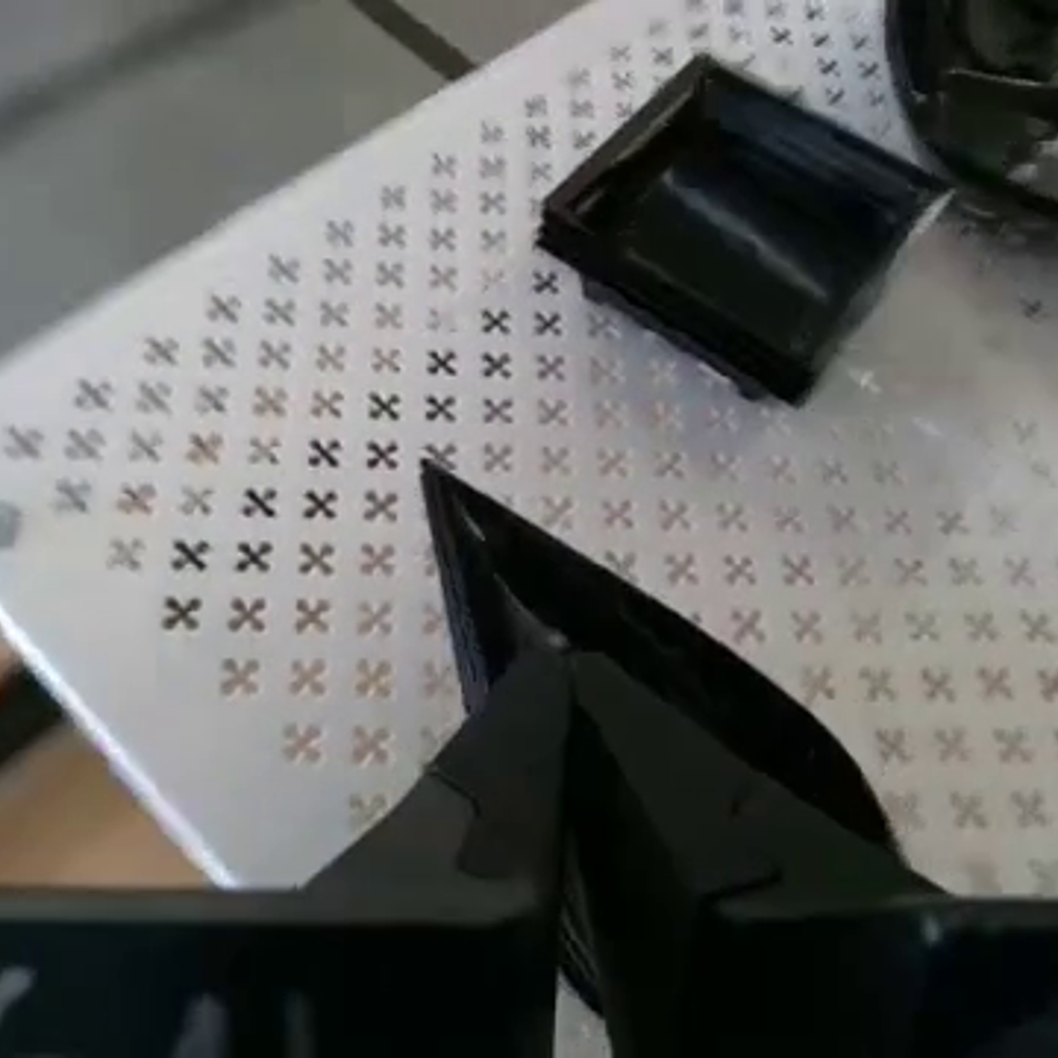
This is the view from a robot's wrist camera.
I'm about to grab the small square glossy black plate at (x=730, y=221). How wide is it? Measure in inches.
That'd be about 2.7 inches.
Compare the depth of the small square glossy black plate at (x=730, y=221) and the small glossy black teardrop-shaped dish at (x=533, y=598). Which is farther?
Looks like the small square glossy black plate.
